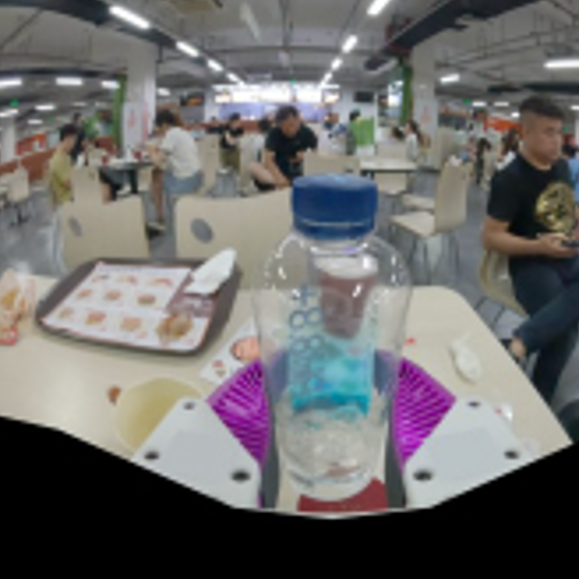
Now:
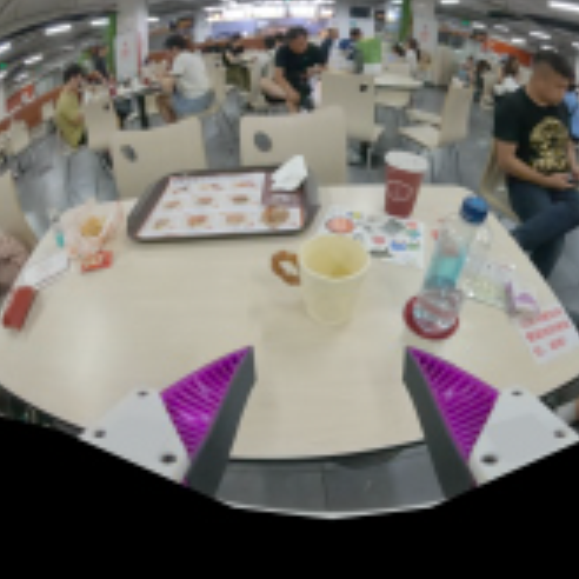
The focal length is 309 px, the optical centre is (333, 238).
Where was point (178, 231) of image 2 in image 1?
[74, 326]
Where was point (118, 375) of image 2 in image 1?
out of view
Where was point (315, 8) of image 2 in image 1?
[321, 93]
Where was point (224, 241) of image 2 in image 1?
[110, 350]
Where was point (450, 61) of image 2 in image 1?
[451, 143]
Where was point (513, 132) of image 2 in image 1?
[512, 206]
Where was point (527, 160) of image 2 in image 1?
[532, 236]
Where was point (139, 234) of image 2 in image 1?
[43, 320]
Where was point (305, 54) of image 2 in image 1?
[297, 137]
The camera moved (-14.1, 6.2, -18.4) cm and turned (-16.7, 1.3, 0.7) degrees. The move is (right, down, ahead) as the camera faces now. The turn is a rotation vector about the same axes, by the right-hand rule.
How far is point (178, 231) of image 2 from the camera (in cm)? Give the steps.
In image 1: (74, 326)
Lens distortion: too large to triangulate
Depth ≈ 57.8 cm
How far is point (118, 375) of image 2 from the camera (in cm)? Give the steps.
In image 1: out of view, so can't triangulate
Depth ≈ 32.0 cm
